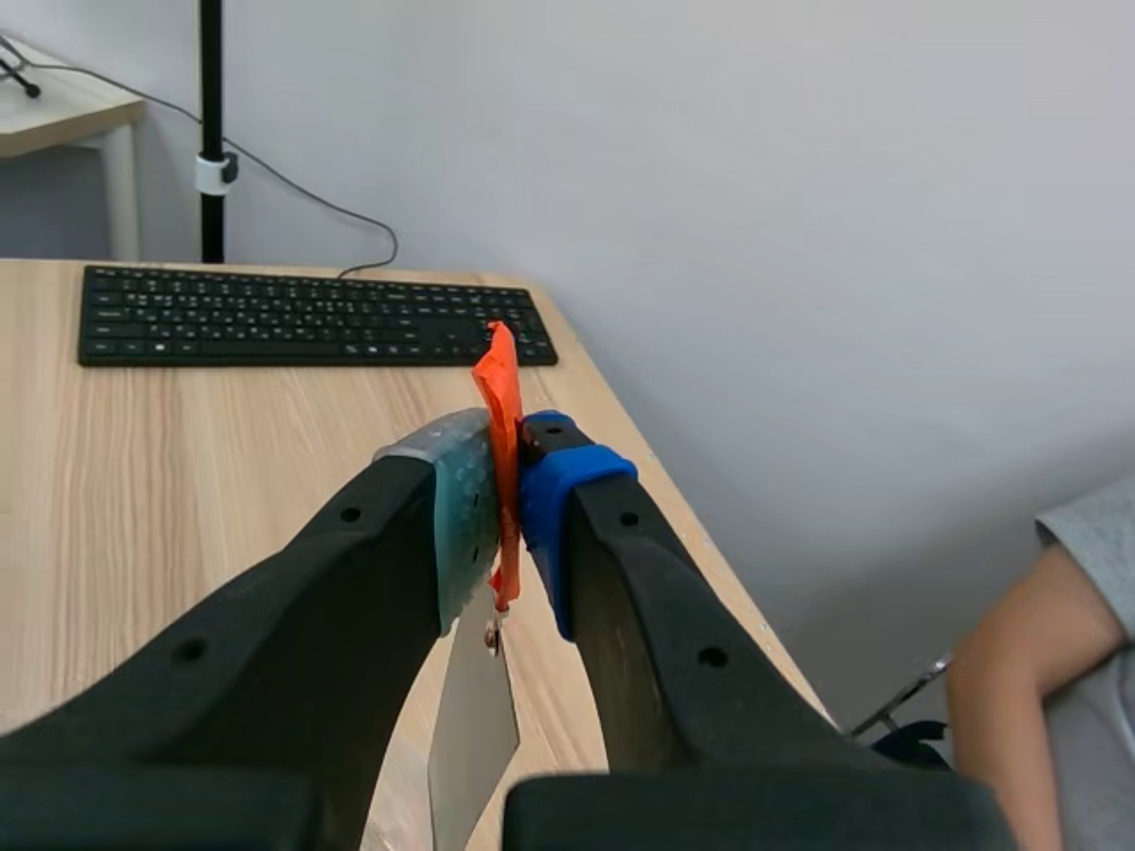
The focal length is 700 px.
Q: Length of the black keyboard (longest side)?
A: It comes to about 40.7 centimeters.
